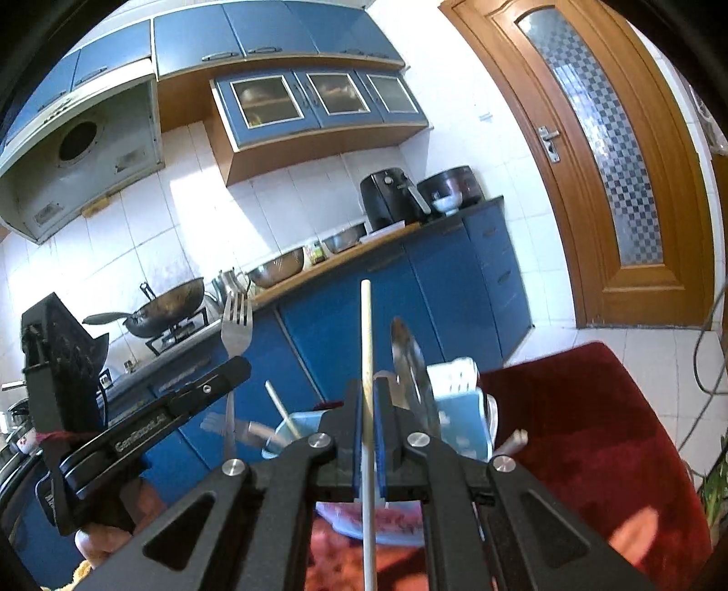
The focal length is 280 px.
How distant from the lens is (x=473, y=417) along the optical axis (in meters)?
0.192

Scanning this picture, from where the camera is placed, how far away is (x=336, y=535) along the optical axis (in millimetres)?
242

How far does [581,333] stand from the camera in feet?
3.811

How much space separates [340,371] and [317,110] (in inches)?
41.21

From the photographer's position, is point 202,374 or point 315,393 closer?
point 202,374

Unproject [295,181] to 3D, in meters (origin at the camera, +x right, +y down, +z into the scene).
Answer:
(-0.338, -0.660, 1.221)

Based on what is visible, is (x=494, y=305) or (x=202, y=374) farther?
(x=494, y=305)

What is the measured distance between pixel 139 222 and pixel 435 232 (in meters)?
1.227

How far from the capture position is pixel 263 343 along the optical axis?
0.664m

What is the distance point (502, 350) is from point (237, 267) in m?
1.288

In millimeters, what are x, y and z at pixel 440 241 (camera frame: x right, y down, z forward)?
(286, -285, 1007)

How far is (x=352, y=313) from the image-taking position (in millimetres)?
802

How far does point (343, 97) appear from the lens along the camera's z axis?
1.003m

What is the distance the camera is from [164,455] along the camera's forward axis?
50.7 cm

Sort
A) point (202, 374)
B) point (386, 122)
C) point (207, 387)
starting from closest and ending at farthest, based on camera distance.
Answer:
point (207, 387) → point (202, 374) → point (386, 122)

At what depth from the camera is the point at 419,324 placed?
94.7 centimetres

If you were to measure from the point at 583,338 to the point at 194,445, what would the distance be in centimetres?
168.2

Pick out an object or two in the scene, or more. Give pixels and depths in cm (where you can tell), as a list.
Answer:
- dark red cloth (592,432): 21.4 cm
- shiny metal blade (410,364)
- blue cup (298,425): 26.7 cm
- fork (237,325)
- light blue holder (467,409): 19.3 cm
- patterned plate (382,528): 20.3 cm
